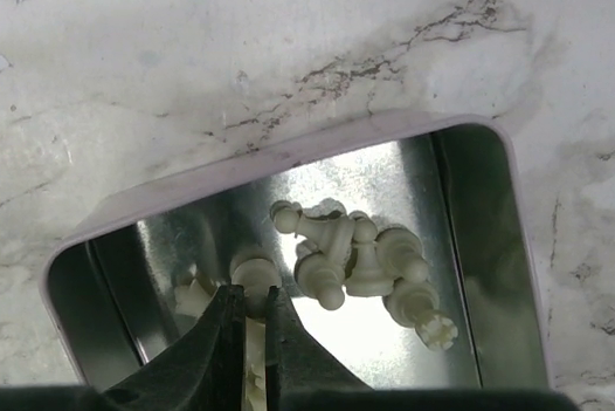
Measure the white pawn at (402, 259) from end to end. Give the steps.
Real size: about 1.6 cm
Endpoints: (402, 228), (402, 278)
Size in pixels = 278 - 228 = 50 px
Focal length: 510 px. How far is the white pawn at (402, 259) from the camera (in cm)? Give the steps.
Distance from the camera = focal length * real size / size in pixels = 510 * 1.6 / 50 = 16.3 cm
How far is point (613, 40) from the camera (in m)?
0.163
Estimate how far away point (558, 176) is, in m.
0.174
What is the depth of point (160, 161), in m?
0.159
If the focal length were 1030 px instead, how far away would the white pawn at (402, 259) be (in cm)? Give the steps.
Distance from the camera = focal length * real size / size in pixels = 1030 * 1.6 / 50 = 33.0 cm
